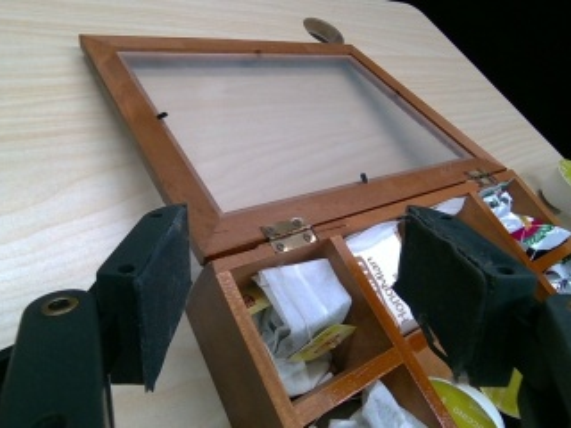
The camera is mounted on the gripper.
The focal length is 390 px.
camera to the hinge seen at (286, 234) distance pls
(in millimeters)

about 181 millimeters

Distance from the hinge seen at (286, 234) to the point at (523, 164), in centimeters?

about 37.5 centimeters

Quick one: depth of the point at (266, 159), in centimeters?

about 27.5 centimeters

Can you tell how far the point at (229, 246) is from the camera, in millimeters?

about 164 millimeters

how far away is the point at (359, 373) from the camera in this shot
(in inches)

about 6.1 inches

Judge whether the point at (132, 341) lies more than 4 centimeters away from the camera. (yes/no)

yes

